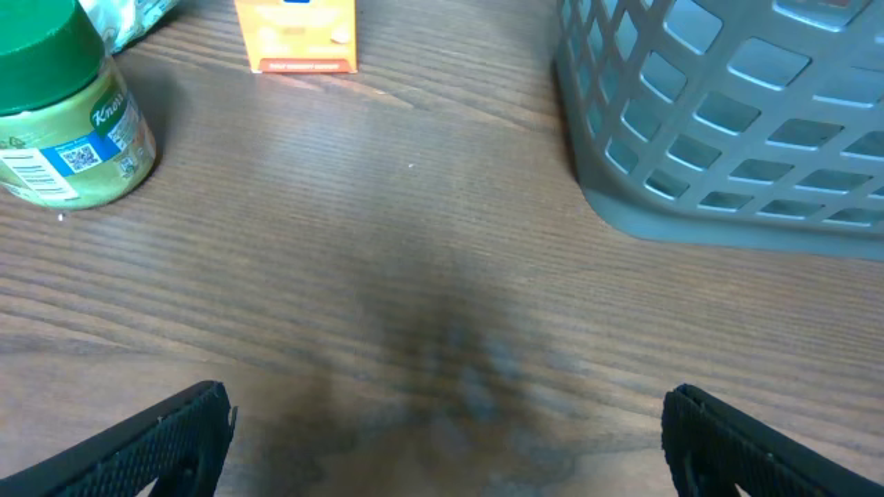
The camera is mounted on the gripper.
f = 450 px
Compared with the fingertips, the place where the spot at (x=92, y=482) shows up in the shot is lower.
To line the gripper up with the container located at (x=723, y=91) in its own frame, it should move 109 millimeters right and 51 millimeters up.
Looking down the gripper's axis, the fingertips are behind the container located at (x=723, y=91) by 112 millimeters.
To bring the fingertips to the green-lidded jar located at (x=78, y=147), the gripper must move 158 millimeters left, 28 millimeters up and 120 millimeters forward.
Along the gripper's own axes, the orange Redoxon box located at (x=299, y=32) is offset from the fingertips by 89 millimeters left, 71 millimeters up and 230 millimeters forward.
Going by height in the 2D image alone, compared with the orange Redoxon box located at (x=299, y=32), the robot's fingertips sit lower.
